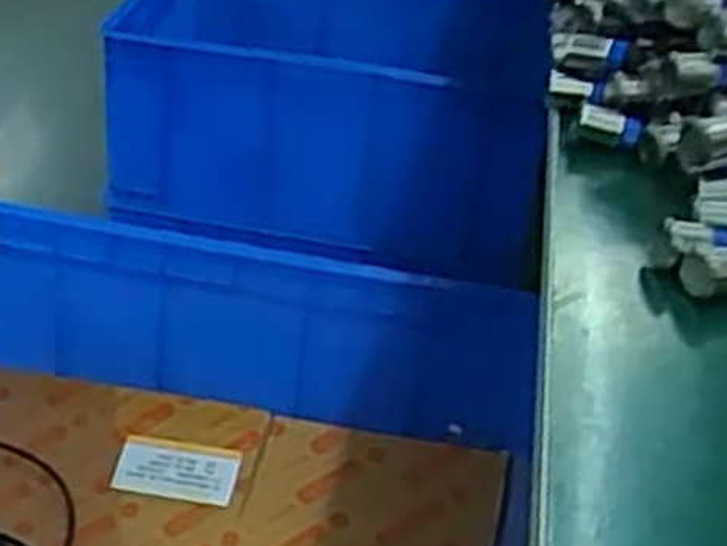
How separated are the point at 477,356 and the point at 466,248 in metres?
0.342

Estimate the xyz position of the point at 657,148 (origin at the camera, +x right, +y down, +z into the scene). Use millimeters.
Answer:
(138, -59, 594)

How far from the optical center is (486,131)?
4.315 ft

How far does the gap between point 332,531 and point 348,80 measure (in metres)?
0.576

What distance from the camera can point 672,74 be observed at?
23.54 inches

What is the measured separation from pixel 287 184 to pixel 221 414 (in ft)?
1.453

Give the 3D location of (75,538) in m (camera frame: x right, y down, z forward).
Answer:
(-0.221, 0.205, 0.933)

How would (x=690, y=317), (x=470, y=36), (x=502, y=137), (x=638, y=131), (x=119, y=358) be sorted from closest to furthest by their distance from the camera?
1. (x=690, y=317)
2. (x=638, y=131)
3. (x=119, y=358)
4. (x=502, y=137)
5. (x=470, y=36)

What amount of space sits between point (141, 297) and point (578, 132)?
1.725 feet

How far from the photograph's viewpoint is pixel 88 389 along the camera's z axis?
1.027 m

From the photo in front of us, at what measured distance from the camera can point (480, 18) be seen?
149.1cm

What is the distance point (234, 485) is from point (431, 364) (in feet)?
0.623

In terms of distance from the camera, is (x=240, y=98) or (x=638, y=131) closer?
(x=638, y=131)

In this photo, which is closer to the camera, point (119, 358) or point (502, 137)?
point (119, 358)

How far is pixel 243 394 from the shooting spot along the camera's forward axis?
105.6cm

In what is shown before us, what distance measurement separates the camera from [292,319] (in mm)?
1031

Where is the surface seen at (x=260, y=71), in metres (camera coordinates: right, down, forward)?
(-0.114, -0.225, 1.357)

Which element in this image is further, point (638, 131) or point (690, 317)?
point (638, 131)

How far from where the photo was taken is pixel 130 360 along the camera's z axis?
106.0 centimetres

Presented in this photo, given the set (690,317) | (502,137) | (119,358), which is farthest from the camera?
(502,137)

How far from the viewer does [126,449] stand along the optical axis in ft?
3.261

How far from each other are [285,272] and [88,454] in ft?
0.738

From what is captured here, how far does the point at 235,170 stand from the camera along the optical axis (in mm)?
1412
